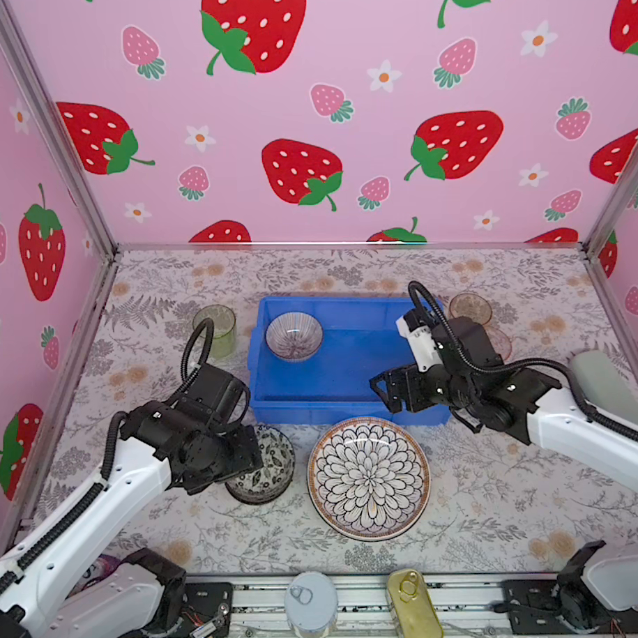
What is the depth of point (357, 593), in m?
0.790
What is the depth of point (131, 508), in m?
0.512
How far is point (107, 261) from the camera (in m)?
1.265
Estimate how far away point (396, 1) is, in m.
0.862
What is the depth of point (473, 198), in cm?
117.7
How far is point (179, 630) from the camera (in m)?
0.732
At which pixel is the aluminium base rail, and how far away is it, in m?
(213, 631), 0.729 m
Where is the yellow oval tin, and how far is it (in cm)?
(419, 616), 71.1 cm
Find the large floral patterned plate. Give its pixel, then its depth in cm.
(369, 479), 86.6 cm
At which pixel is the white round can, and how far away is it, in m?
(311, 596), 0.717 m
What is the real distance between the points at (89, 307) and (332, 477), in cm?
70.6
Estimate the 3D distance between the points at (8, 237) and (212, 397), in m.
0.543
